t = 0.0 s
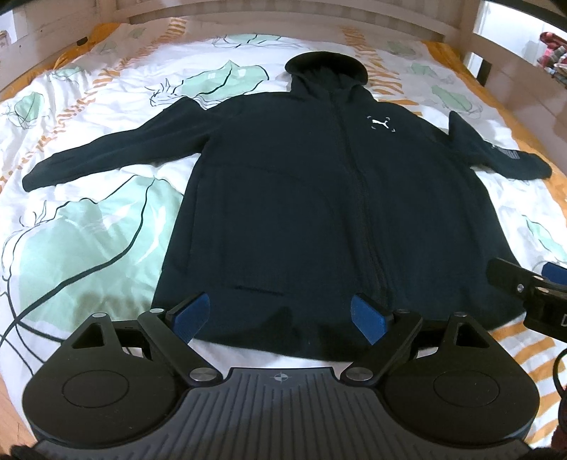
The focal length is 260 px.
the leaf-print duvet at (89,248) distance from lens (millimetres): 207
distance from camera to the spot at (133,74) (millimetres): 607
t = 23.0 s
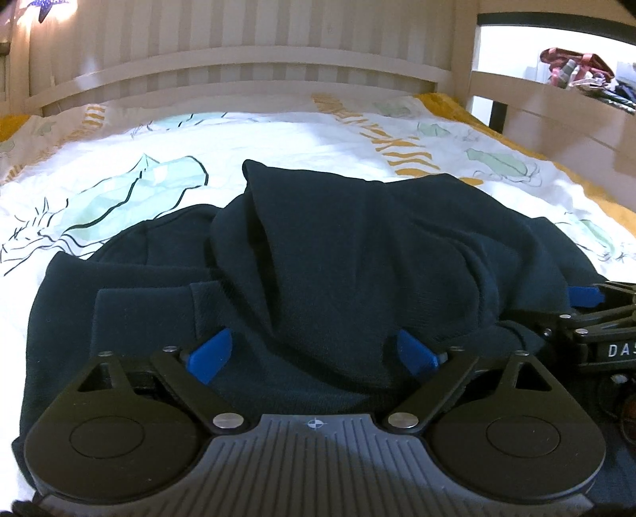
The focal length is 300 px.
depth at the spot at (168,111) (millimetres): 721
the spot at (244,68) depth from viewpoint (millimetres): 852
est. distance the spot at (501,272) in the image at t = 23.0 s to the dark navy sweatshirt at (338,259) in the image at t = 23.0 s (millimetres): 118
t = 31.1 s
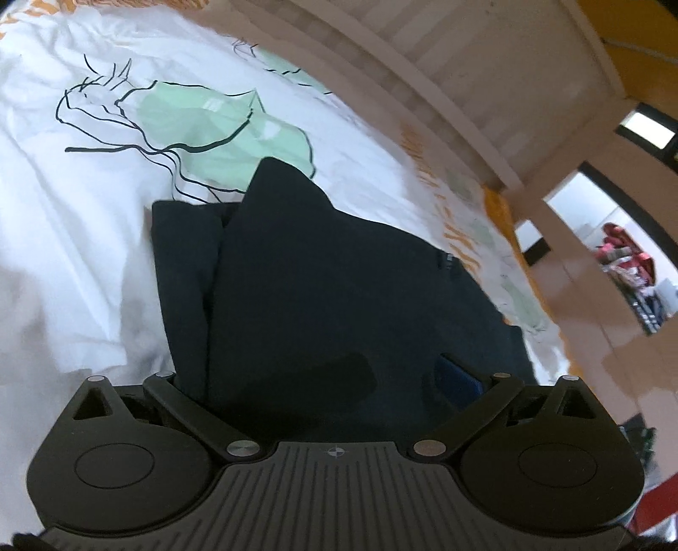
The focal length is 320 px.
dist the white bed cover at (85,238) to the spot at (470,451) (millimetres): 161
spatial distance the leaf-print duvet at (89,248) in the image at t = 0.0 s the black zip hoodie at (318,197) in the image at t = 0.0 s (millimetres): 266
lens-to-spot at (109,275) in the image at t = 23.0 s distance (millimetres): 146
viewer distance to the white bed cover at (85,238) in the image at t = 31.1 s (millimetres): 108
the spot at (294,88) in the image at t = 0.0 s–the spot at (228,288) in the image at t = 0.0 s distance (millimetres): 470
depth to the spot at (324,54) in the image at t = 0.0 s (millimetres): 541
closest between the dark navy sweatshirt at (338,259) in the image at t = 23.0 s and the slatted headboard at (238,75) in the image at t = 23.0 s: dark navy sweatshirt
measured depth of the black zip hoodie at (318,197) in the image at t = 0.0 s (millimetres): 321
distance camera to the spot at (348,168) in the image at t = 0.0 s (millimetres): 359
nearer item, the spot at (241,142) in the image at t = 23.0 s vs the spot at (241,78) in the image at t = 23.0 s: spot at (241,142) in the image at t = 23.0 s
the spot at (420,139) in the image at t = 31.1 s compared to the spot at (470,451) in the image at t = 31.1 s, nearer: spot at (470,451) in the image at t = 31.1 s
